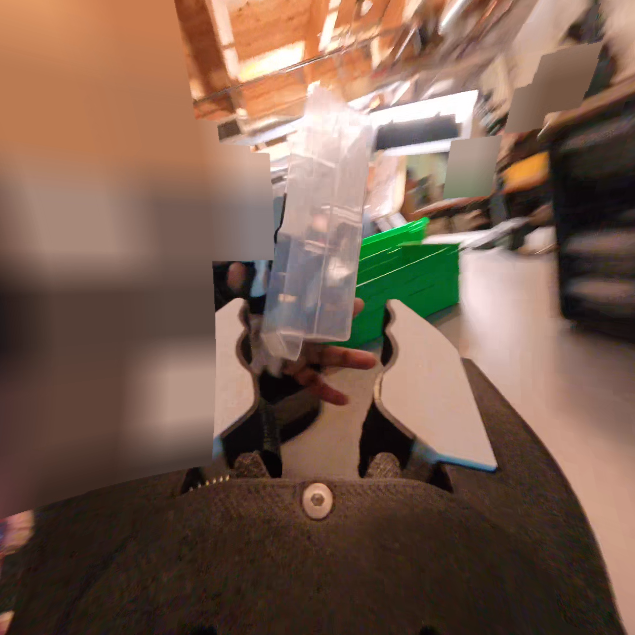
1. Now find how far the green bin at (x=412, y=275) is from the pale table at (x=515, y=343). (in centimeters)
Approximately 17.2 centimeters.
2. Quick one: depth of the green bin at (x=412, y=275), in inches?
Approximately 16.9 inches.
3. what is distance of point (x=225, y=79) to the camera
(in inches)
Approximately 154.5 inches.
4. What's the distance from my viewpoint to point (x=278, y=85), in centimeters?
Approximately 443.9 centimeters.
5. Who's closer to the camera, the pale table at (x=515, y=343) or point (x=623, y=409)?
Point (x=623, y=409).
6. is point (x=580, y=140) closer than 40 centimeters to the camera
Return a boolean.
True
